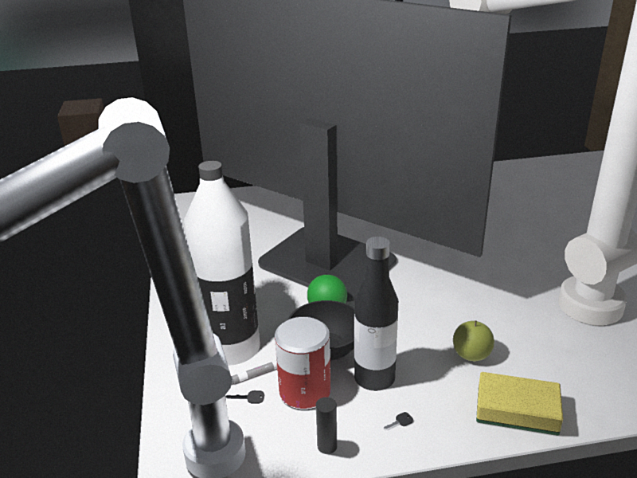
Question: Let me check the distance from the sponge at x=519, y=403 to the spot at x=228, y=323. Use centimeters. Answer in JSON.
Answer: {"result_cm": 41.7}

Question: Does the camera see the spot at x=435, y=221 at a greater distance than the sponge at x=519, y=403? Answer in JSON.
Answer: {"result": true}

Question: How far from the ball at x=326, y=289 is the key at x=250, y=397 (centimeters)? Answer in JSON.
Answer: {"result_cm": 21.7}

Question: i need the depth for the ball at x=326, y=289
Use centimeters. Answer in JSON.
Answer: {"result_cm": 106.4}

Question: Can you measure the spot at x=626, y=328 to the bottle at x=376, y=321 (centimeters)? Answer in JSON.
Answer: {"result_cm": 44.6}

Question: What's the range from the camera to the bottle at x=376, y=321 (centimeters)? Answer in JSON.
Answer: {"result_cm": 88.5}

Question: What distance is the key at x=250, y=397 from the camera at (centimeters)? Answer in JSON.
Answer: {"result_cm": 94.2}

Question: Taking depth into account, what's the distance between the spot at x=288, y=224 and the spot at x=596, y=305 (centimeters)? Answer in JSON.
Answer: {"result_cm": 60.6}

